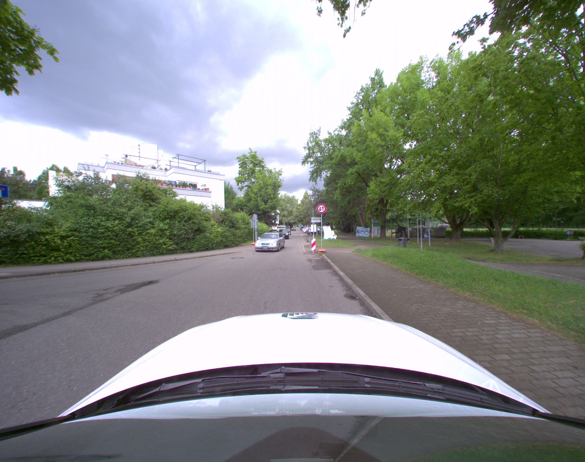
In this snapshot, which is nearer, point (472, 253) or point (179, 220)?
point (179, 220)

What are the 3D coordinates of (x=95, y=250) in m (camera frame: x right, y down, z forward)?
(-9.20, 0.93, 10.02)

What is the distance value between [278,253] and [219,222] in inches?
260

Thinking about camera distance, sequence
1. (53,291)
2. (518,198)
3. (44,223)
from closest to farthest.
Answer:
(53,291) < (44,223) < (518,198)

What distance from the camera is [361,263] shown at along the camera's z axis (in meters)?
8.70

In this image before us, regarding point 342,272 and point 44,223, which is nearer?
point 342,272

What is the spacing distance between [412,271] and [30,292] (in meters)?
10.2

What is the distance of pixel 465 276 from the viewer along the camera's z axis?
522cm

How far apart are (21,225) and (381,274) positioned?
1406cm

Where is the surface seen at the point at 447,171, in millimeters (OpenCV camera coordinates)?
(10141, -3886, 14716)

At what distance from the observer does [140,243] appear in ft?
37.2

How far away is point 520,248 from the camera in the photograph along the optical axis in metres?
17.3

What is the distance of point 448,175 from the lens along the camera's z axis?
46.3 ft

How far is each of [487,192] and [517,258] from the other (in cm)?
462

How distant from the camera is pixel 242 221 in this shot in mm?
21892

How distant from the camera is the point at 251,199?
3687 centimetres

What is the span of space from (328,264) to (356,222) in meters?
37.0

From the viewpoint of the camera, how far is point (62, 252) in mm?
9353

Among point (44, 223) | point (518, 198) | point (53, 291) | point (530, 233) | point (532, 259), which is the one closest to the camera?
point (53, 291)

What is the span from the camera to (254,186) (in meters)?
35.5

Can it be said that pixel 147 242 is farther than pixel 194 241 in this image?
No

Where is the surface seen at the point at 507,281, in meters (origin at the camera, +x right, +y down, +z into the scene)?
(4.37, 1.06, 4.54)

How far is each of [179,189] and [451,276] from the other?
22.6 metres
